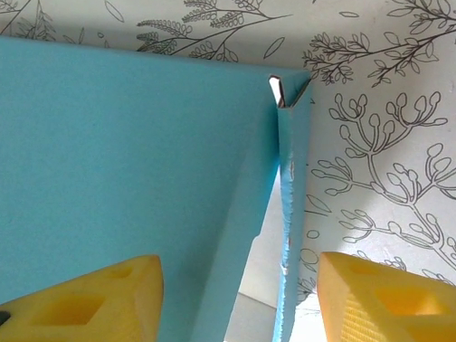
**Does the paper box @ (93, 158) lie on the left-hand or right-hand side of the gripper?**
Left.

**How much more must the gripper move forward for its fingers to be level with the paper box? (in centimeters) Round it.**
4 centimetres.

